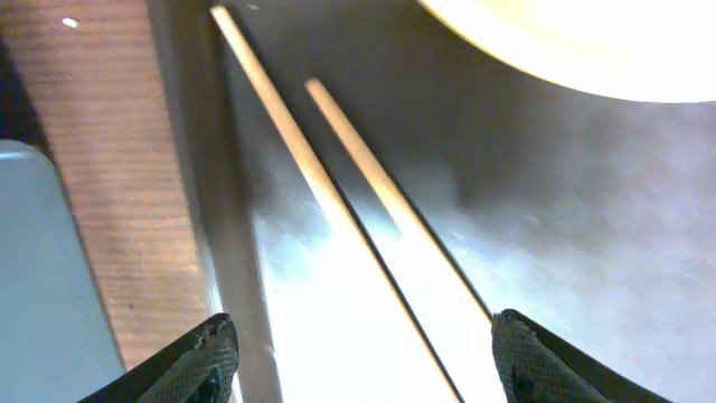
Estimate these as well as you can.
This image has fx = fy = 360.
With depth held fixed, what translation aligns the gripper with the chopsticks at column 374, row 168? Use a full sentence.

Aligning the claw with the chopsticks at column 374, row 168 in the gripper's frame takes 0.5 centimetres to the right and 2.8 centimetres up.

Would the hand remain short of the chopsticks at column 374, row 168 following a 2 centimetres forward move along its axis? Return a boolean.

True

